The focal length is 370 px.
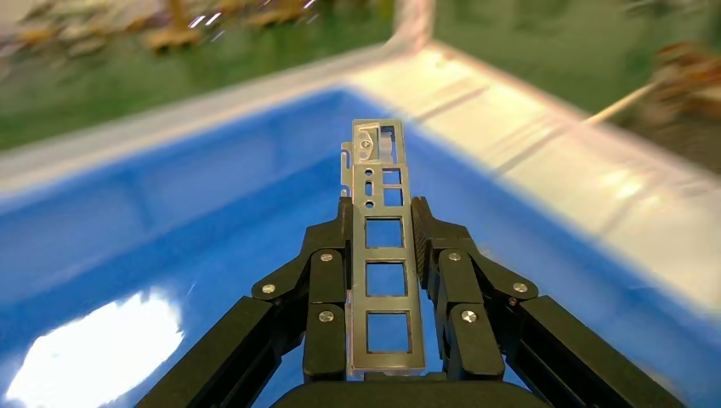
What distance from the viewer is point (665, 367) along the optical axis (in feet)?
0.738

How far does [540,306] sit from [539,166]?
0.372 meters

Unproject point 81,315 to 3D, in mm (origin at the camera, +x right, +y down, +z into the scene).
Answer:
(-191, 73, 250)

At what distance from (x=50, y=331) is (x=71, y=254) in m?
0.052

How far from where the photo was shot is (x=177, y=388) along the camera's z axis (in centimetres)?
7.4

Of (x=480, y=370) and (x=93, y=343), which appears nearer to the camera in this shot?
(x=480, y=370)

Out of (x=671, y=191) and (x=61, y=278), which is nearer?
(x=61, y=278)

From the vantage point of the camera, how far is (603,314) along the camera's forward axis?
9.59 inches

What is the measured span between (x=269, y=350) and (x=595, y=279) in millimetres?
226

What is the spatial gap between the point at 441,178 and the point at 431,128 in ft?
0.588

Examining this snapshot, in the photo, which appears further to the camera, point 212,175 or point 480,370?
point 212,175

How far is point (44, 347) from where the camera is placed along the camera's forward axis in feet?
0.769

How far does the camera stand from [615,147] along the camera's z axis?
0.461 meters

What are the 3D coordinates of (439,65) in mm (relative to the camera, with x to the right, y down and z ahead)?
(125, -230, 592)

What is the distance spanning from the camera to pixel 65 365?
228 mm

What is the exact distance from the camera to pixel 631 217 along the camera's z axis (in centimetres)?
37.7

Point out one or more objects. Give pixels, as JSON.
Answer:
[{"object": "strip", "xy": [379, 256]}]

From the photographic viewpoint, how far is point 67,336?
0.240 m
